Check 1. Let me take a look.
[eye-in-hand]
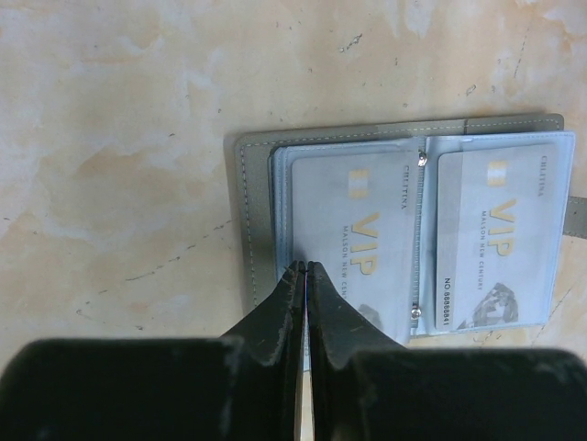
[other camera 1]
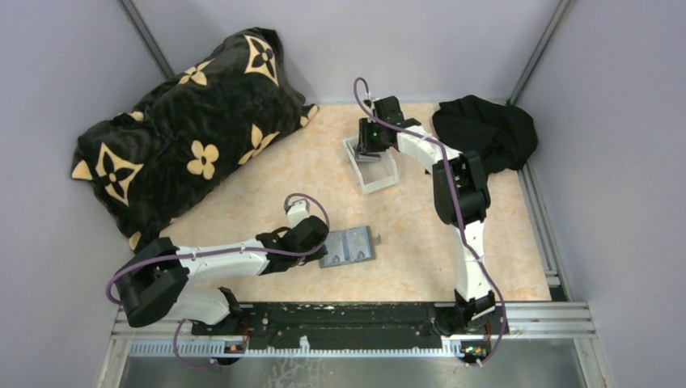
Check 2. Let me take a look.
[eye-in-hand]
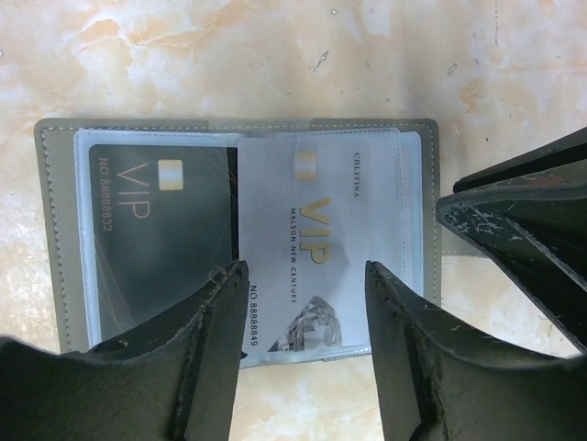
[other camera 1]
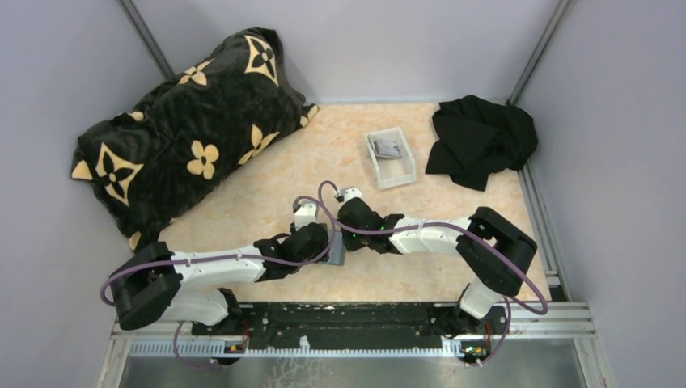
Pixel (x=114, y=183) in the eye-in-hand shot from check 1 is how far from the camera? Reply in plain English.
The camera sees pixel (x=114, y=183) in the eye-in-hand shot from check 1 at a depth of 13.3 centimeters.
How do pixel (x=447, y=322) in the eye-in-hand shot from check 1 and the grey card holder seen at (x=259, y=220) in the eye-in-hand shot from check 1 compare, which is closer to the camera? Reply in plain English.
Between pixel (x=447, y=322) in the eye-in-hand shot from check 1 and the grey card holder seen at (x=259, y=220) in the eye-in-hand shot from check 1, the one closer to the camera is the grey card holder seen at (x=259, y=220) in the eye-in-hand shot from check 1.
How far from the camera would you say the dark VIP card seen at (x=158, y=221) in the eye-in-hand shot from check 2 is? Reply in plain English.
From where the picture was taken, the dark VIP card seen at (x=158, y=221) in the eye-in-hand shot from check 2 is about 14.6 centimeters away.
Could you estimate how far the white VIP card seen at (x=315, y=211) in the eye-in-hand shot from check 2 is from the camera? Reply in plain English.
In camera coordinates, the white VIP card seen at (x=315, y=211) in the eye-in-hand shot from check 2 has a depth of 15.6 centimeters.
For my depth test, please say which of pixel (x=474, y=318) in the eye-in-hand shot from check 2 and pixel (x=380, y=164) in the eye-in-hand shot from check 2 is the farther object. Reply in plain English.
Comparing pixel (x=380, y=164) in the eye-in-hand shot from check 2 and pixel (x=474, y=318) in the eye-in-hand shot from check 2, the more distant object is pixel (x=474, y=318) in the eye-in-hand shot from check 2.
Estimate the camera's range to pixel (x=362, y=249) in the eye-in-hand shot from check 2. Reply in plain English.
Pixel (x=362, y=249) in the eye-in-hand shot from check 2 is at a depth of 16.2 centimeters.
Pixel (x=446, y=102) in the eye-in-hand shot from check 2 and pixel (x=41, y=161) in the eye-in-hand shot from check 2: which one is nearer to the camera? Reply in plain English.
Of pixel (x=446, y=102) in the eye-in-hand shot from check 2 and pixel (x=41, y=161) in the eye-in-hand shot from check 2, the lower depth value goes to pixel (x=41, y=161) in the eye-in-hand shot from check 2.
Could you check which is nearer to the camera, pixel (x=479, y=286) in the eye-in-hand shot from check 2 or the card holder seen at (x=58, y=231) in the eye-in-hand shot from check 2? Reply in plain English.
Depth-wise, of pixel (x=479, y=286) in the eye-in-hand shot from check 2 and the card holder seen at (x=58, y=231) in the eye-in-hand shot from check 2, the nearer is the card holder seen at (x=58, y=231) in the eye-in-hand shot from check 2.
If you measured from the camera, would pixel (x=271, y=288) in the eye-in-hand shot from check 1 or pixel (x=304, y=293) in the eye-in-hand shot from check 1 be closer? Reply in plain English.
For pixel (x=271, y=288) in the eye-in-hand shot from check 1 versus pixel (x=304, y=293) in the eye-in-hand shot from check 1, closer to the camera is pixel (x=304, y=293) in the eye-in-hand shot from check 1.
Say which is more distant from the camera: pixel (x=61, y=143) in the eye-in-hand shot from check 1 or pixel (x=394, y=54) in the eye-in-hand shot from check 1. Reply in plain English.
Out of pixel (x=61, y=143) in the eye-in-hand shot from check 1 and pixel (x=394, y=54) in the eye-in-hand shot from check 1, the one further from the camera is pixel (x=394, y=54) in the eye-in-hand shot from check 1.
